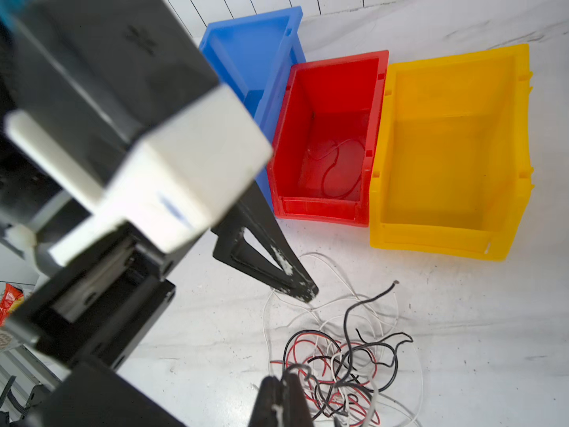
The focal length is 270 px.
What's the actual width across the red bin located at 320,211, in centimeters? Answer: 12.0 cm
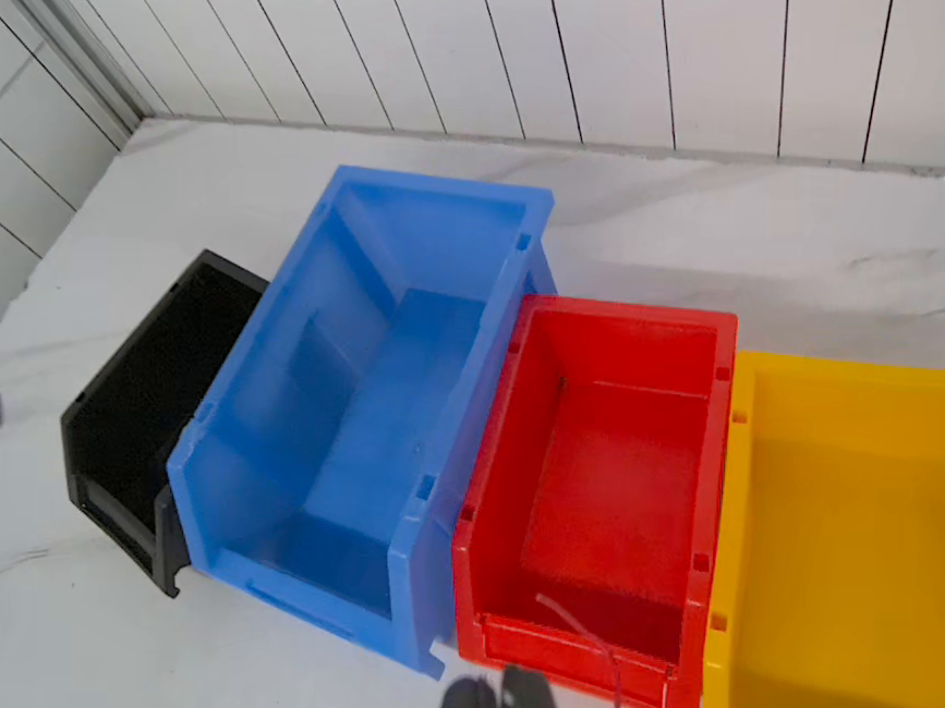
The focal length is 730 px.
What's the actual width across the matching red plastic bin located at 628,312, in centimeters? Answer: 12.2 cm
